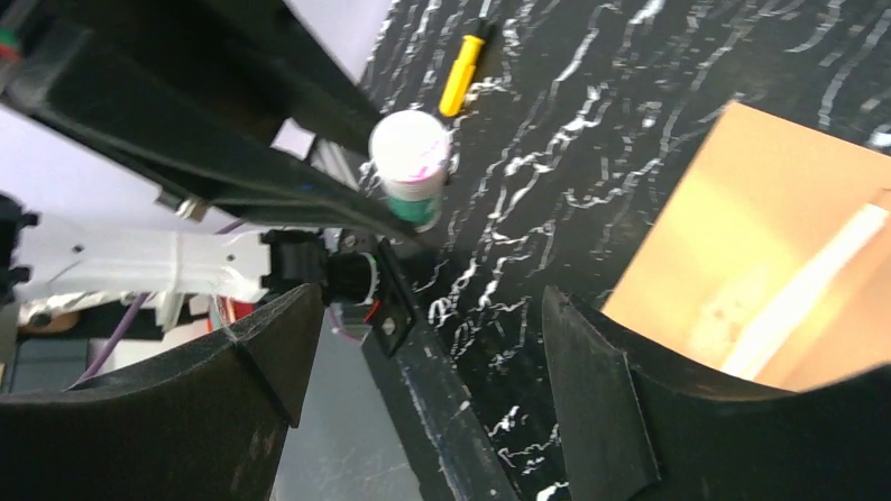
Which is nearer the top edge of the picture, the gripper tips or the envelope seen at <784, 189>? The envelope seen at <784, 189>.
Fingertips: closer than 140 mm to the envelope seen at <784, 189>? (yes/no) No.
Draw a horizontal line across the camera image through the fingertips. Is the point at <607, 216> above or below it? Above.
